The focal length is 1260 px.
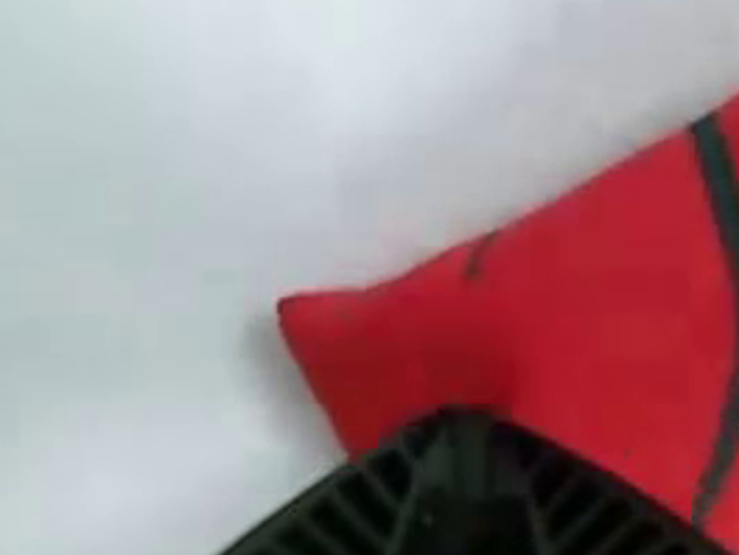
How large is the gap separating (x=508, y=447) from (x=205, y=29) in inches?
2.12

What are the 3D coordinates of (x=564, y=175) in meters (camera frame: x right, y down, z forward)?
(0.021, -0.011, 0.134)

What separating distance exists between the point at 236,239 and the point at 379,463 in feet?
0.109

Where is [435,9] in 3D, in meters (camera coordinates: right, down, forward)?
(0.007, -0.028, 0.132)

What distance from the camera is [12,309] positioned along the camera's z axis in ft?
0.482

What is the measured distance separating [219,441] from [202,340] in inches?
0.47

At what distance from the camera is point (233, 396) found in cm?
14.5

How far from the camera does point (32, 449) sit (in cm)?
15.1

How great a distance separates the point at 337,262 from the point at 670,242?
3.6cm

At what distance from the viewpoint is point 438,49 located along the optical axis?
133mm

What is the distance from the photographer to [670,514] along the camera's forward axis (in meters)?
0.108

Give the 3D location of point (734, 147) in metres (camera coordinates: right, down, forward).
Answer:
(0.038, -0.013, 0.127)

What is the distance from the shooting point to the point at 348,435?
0.467ft

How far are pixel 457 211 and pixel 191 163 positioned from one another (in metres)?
0.029

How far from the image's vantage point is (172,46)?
137 millimetres

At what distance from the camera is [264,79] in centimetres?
13.7

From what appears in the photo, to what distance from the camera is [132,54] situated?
13.8cm

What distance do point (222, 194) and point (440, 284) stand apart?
2.6 cm
